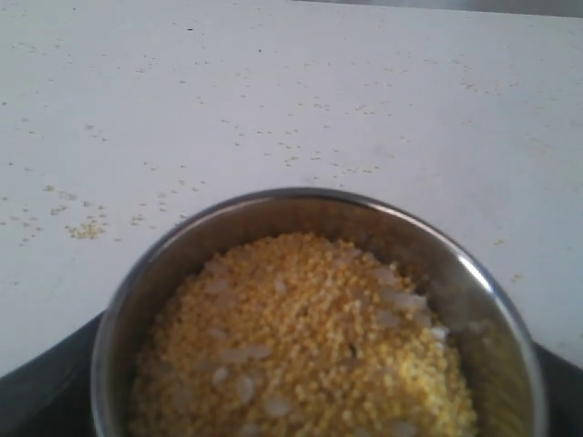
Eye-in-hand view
Q: Work out how far the spot at pixel (212, 400) is from the camera's viewpoint. Reply in plain English.
A: It's about 7.1 centimeters away.
Q: Work out how far the spot at pixel (303, 299) is from the camera's viewpoint. Reply in plain English.
A: It's about 9.4 centimeters away.
Q: Work out how far the spot at pixel (465, 18) is from the camera's viewpoint. Reply in plain English.
A: It's about 40.6 centimeters away.
Q: Work out how far the spot at pixel (293, 392) is from the camera's viewpoint. Reply in plain English.
A: It's about 7.2 centimeters away.
Q: Work out how far the spot at pixel (281, 378) is from the camera's viewpoint. Reply in plain English.
A: It's about 7.5 centimeters away.
Q: Work out how far the spot at pixel (122, 14) is from the camera's viewpoint. Reply in plain English.
A: It's about 37.6 centimeters away.
Q: Find out if the spot at pixel (439, 73) is farther than 50 centimeters from the camera
Return a boolean.
A: False
Q: how far between the spot at pixel (303, 299) and the spot at pixel (122, 14)
Reply in plain English.
A: I'd say 36.1 centimeters.
